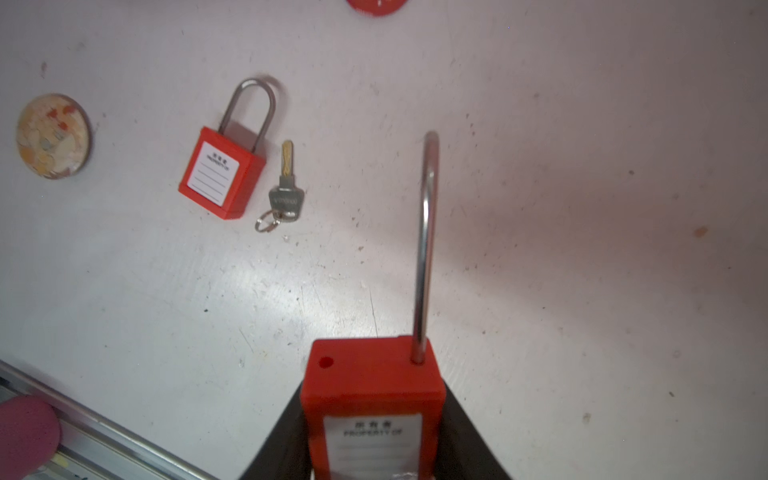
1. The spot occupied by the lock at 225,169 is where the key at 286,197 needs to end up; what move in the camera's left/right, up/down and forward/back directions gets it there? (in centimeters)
Left by 3.5 cm; up by 1.5 cm; back by 1.5 cm.
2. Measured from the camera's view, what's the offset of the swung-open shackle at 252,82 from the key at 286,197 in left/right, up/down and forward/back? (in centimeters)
Left by 2.2 cm; up by 7.4 cm; back by 0.5 cm.
